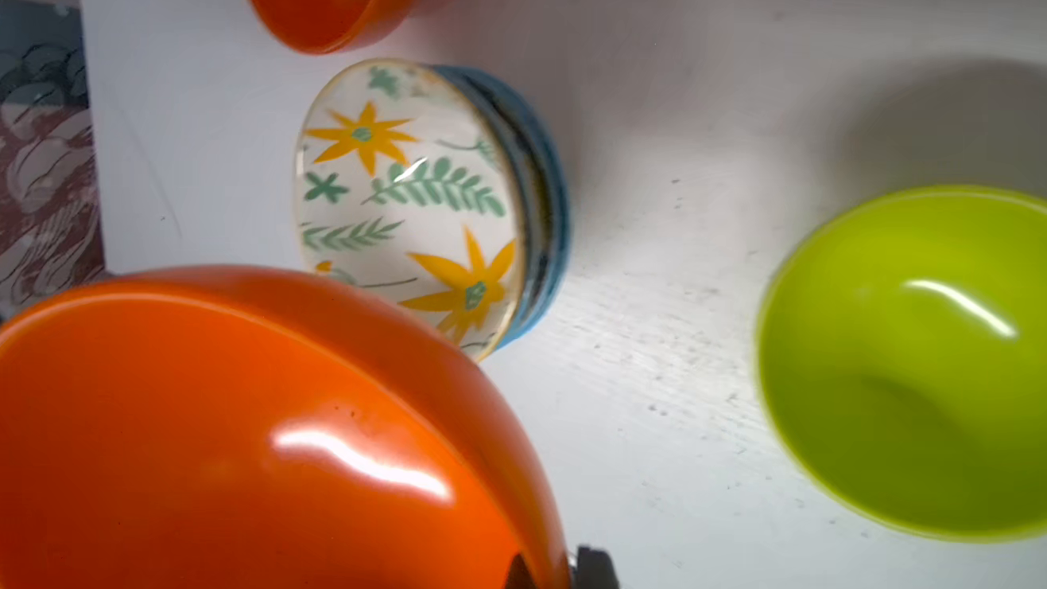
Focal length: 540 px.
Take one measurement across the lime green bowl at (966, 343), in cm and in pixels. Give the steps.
Real span: about 10.7 cm
Edges: (967, 186), (967, 539)
Span in pixels = 539 - 186 = 353 px
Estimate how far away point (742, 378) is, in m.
0.26
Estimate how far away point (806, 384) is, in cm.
20.2
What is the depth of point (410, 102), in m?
0.23
